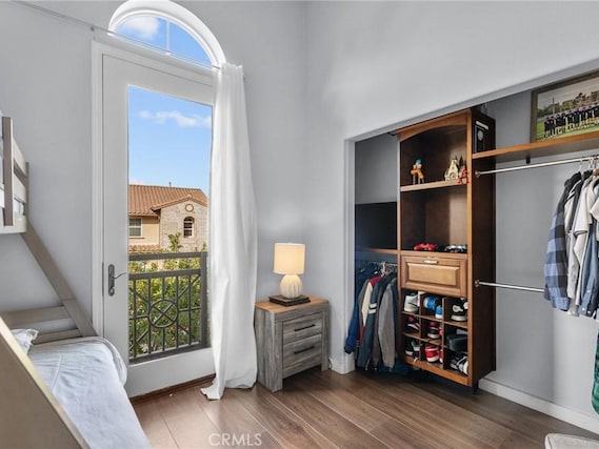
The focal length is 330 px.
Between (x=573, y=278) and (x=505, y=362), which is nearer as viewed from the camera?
(x=573, y=278)

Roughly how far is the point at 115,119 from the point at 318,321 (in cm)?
217

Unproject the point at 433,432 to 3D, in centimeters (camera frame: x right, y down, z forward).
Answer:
(82, 127, 196)

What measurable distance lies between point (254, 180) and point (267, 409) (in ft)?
5.91

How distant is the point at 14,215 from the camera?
1470 millimetres

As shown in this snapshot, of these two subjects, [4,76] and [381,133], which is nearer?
[4,76]

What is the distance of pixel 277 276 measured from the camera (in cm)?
307

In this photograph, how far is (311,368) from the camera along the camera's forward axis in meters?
2.87

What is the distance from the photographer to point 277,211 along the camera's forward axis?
3.05 m

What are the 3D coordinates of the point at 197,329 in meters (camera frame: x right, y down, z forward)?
(-0.82, 0.85, 2.66)

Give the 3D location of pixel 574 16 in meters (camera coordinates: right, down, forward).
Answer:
(1.38, -1.05, 1.59)

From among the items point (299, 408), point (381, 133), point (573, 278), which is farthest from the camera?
point (381, 133)

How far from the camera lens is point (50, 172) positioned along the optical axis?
2.06 m

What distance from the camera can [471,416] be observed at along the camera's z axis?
211 cm

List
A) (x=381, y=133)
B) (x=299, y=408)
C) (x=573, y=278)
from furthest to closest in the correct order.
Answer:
(x=381, y=133), (x=299, y=408), (x=573, y=278)

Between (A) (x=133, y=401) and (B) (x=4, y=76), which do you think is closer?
(B) (x=4, y=76)

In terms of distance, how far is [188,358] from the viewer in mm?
2580

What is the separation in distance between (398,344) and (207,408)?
1.53 metres

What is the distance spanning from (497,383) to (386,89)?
2394 millimetres

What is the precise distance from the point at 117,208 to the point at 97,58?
3.26 feet

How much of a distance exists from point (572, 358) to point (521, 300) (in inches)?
17.6

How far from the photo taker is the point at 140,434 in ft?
3.58

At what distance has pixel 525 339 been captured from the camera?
2.32 meters
